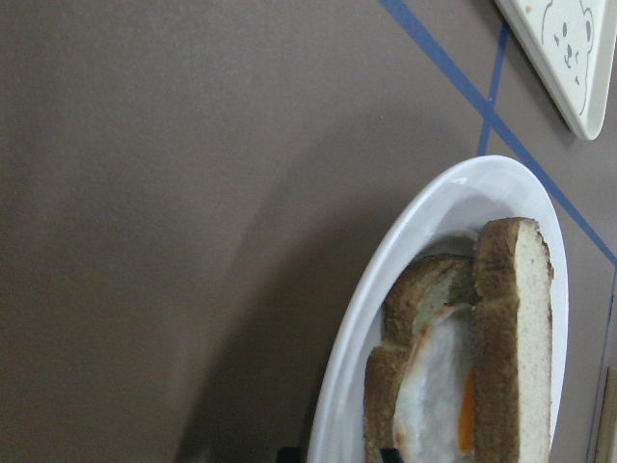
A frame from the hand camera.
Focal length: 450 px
What is the direct line distance between the spot at pixel x=332, y=176 and the spot at pixel x=287, y=114 in cm? Number only. -> 2.9
Estimate the distance between the camera and the spot at pixel x=217, y=96. Answer in cm. Number only. -> 12.9
Quick one: depth of the spot at pixel x=118, y=138 in cm? Number only. -> 11.0
nearer the camera? the spot at pixel x=332, y=176 or the spot at pixel x=216, y=211 -> spot at pixel x=216, y=211
